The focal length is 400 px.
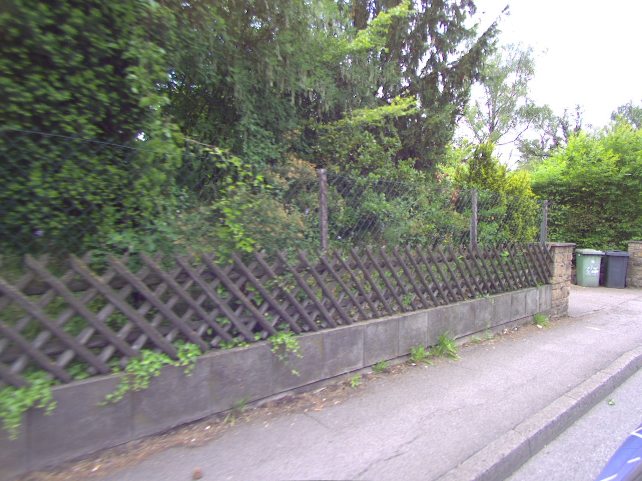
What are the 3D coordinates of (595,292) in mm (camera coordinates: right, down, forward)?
(6872, 1264, 9935)

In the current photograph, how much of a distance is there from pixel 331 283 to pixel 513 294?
112 inches

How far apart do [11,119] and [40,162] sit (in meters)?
0.28

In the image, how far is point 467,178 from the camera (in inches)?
305

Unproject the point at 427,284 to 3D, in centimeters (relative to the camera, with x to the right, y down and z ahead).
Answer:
(118, 47, 441)

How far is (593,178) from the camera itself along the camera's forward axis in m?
11.5

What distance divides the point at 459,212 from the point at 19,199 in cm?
544

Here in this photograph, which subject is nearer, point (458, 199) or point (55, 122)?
point (55, 122)

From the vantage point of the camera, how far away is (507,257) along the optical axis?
5518mm

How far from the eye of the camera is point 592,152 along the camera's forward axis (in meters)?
11.4

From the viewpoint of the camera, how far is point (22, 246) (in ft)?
9.54

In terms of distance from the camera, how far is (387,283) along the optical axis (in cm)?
451

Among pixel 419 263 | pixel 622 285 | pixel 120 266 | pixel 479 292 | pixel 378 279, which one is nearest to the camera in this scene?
pixel 120 266

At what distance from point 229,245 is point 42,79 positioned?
4.87 feet

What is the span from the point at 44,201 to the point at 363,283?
3.10 metres

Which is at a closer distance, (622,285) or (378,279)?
(378,279)

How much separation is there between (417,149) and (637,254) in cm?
879

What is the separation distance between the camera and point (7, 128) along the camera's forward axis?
2.25 meters

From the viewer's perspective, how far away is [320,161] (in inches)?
200

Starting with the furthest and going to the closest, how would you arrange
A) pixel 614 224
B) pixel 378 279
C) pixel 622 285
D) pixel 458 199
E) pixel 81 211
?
1. pixel 614 224
2. pixel 622 285
3. pixel 458 199
4. pixel 378 279
5. pixel 81 211

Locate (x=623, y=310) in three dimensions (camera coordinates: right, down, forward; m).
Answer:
(6.00, 1.35, 7.87)

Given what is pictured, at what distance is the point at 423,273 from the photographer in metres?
5.33
